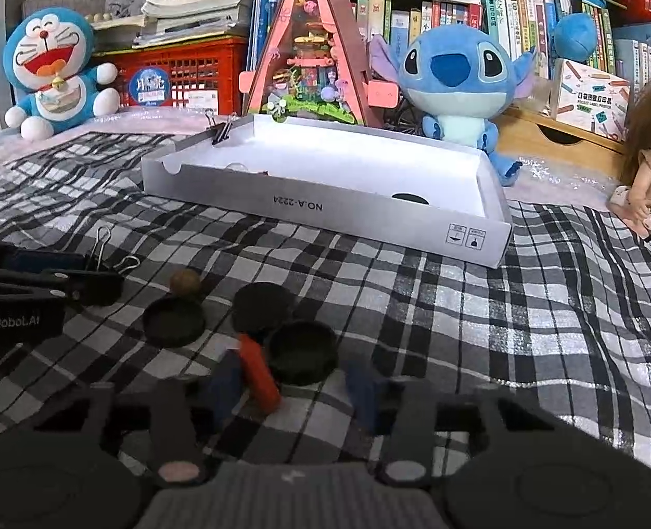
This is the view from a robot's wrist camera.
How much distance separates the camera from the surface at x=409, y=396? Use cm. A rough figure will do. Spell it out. eight centimetres
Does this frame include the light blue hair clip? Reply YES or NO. NO
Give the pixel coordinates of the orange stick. x=259, y=370
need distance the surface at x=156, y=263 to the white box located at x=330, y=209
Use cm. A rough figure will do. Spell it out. twelve centimetres
